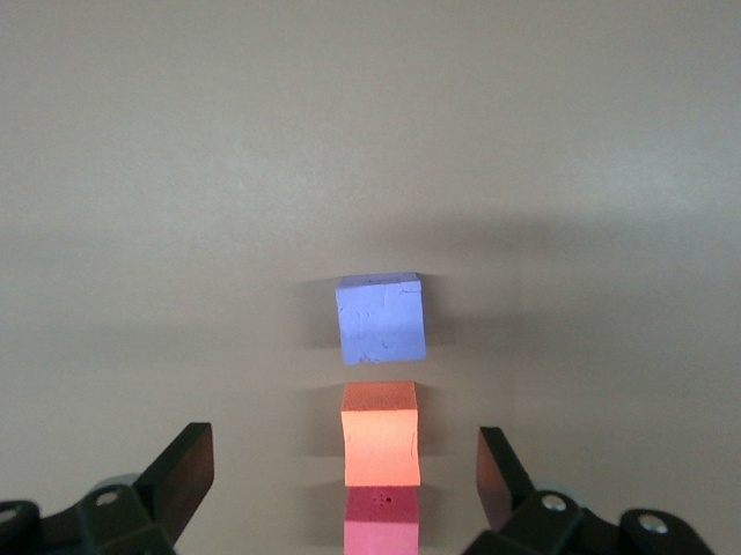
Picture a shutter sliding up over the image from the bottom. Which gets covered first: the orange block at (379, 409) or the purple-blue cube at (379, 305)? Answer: the orange block
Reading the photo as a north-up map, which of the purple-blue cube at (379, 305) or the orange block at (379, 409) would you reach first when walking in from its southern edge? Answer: the orange block
